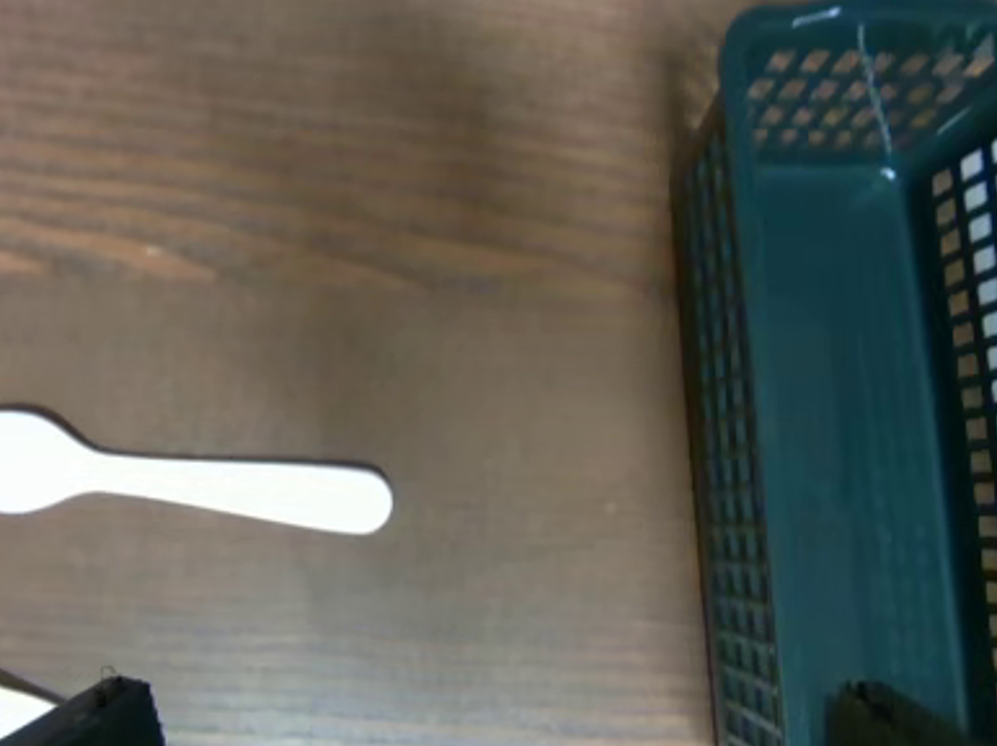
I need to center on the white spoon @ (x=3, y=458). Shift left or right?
left
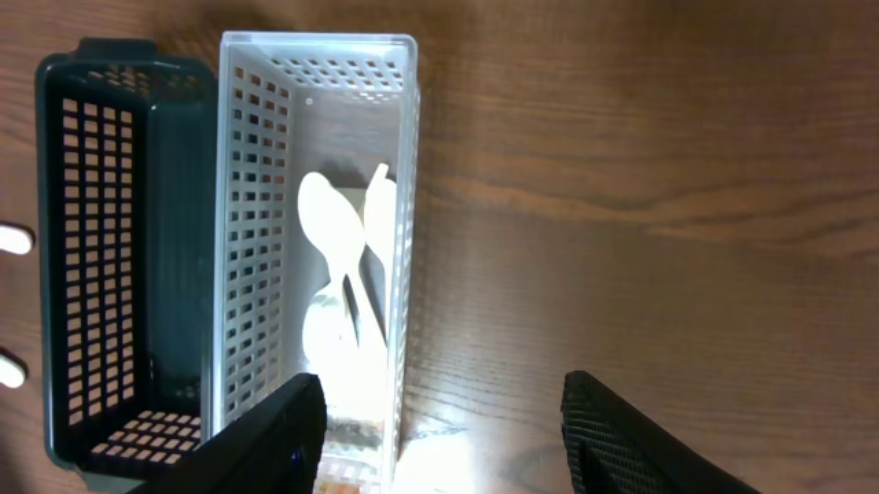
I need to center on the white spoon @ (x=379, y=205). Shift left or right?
left
